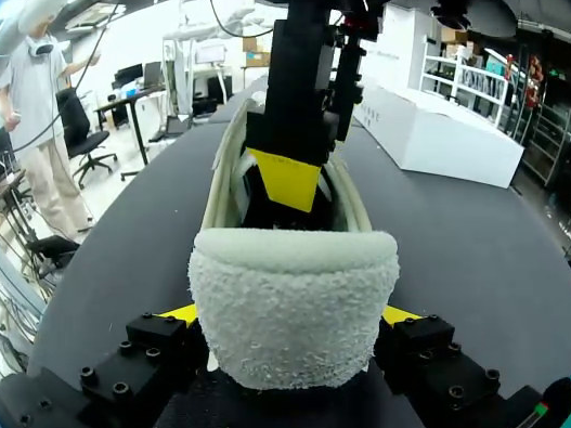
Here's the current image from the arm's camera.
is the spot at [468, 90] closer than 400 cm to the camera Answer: Yes
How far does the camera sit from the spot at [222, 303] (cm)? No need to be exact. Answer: 6 cm
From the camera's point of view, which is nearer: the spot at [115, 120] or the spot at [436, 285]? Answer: The spot at [436, 285]
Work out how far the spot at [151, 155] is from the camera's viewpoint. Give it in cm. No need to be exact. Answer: 166 cm
